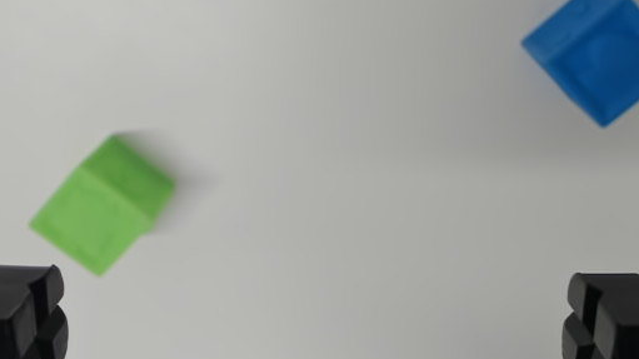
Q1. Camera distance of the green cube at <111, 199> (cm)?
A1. 38 centimetres

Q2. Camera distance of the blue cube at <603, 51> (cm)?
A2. 34 centimetres

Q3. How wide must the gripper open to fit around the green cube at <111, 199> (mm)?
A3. 73 millimetres

